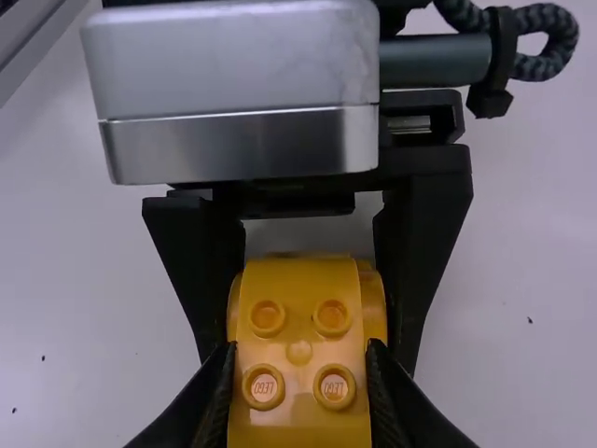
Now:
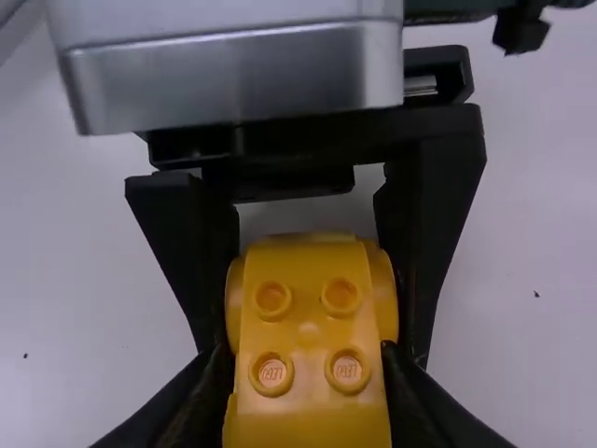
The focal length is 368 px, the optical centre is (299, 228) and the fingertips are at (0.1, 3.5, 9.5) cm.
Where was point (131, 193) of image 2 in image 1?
[147, 212]
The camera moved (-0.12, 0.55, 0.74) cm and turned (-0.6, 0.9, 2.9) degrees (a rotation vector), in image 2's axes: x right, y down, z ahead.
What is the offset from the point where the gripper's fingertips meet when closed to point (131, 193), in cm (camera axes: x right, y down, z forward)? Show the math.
Same point in image 1: (147, 212)
Lens distortion: small
With the camera's turn undone = (147, 212) rotated by (0.6, -0.9, -2.9) degrees = (139, 216)
Disparity in y = 216 - 193 = 23 px
Pixels from centre = 216 - 228 = -12 px
Depth = (focal length * move down - pixels from centre * move ahead) / disparity = (368 * 0.55 - (-12) * 0.74) / 23 = (202.4 - (-8.88)) / 23 = 211.28 / 23 = 9.2 cm
Right of the camera = (x - centre x) * depth / focal length = (131 - 299) * 9.2 / 368 = -4.2 cm
Down from the camera = (y - centre y) * depth / focal length = (193 - 228) * 9.2 / 368 = -0.9 cm
From the fingertips = (right, down, depth) - fingertips = (-4.2, -0.9, 9.2) - (0.1, 3.5, 9.5) = (-4.3, -4.4, -0.3) cm
If I closed now, would that point be between the fingertips? no
